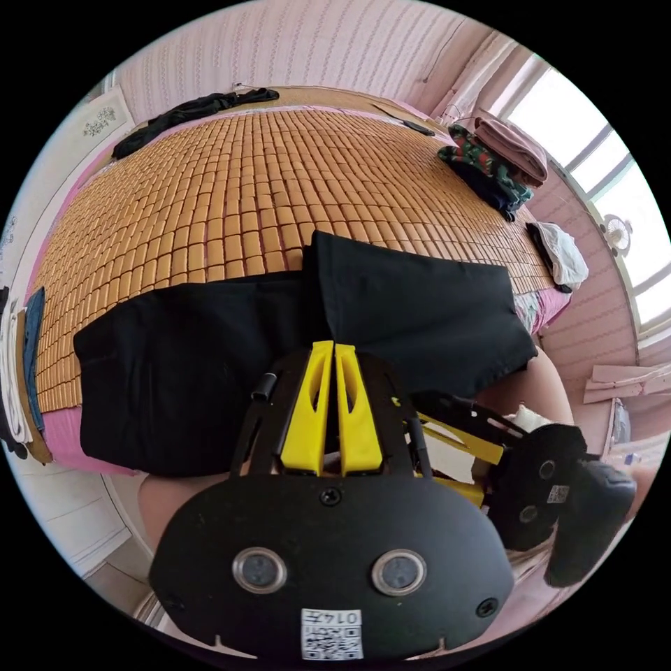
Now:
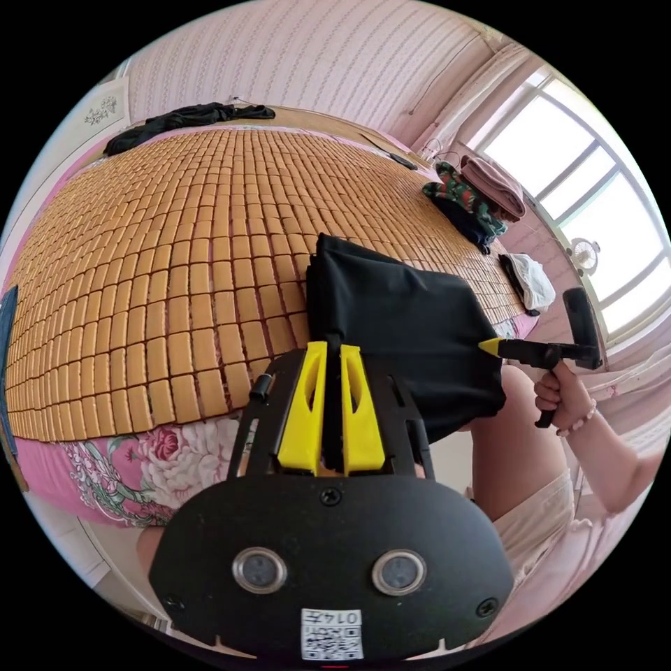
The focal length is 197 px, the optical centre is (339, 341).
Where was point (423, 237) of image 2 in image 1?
[431, 200]
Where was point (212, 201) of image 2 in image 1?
[210, 188]
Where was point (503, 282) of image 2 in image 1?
[530, 252]
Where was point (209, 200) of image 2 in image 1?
[207, 188]
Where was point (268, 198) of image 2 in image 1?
[262, 177]
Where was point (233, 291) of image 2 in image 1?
[223, 264]
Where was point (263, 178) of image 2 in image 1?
[259, 159]
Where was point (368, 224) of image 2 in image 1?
[365, 190]
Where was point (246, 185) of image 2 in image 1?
[242, 168]
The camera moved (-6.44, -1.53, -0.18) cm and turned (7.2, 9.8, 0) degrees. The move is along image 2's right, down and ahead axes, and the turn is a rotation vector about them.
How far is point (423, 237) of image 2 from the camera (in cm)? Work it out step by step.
Match in image 1: (431, 200)
Lens distortion: too large to triangulate
Estimated depth ≈ 43.4 cm
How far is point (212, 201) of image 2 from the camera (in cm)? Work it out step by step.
Match in image 1: (210, 188)
Lens distortion: too large to triangulate
Estimated depth ≈ 24.0 cm
